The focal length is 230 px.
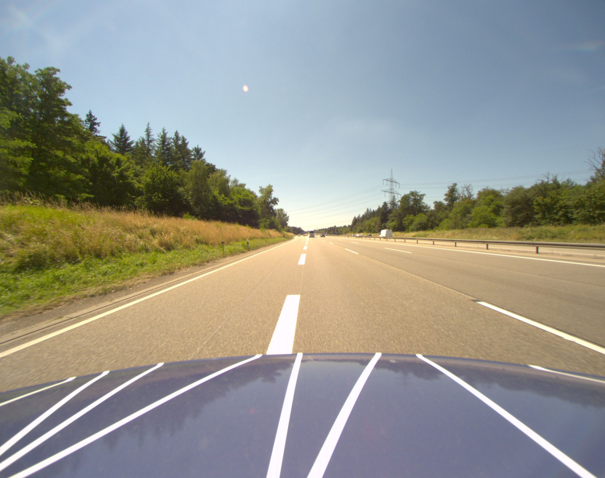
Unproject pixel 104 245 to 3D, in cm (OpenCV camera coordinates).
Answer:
(-759, 25, 877)

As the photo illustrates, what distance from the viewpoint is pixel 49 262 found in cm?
680

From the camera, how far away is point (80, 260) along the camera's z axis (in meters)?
7.74

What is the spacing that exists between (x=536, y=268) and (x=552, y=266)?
1151mm

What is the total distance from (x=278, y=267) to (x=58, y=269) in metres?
7.65

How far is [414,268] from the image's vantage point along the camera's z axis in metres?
9.79

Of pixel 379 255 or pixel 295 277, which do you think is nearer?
pixel 295 277

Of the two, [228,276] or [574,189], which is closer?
[228,276]

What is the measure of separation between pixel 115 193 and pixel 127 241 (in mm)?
26601

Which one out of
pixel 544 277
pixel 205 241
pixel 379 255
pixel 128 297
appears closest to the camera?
pixel 128 297

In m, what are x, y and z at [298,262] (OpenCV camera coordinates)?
(-0.27, 1.34, 13.31)

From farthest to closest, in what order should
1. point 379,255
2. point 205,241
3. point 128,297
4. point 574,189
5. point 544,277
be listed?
point 574,189 → point 205,241 → point 379,255 → point 544,277 → point 128,297

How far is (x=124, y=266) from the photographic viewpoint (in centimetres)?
849

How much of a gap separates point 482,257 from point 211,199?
40519mm

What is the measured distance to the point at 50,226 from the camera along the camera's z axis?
26.6 ft

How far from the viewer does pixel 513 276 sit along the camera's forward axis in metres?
7.98

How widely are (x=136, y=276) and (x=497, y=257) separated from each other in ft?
56.3

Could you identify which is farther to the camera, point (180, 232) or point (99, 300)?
point (180, 232)

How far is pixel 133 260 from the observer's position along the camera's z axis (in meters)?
9.48

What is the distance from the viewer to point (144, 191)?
3540 centimetres

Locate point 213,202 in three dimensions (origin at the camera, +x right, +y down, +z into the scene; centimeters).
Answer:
(-1664, -689, 4307)

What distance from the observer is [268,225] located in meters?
70.3

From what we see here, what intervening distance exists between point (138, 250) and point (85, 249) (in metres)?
2.42
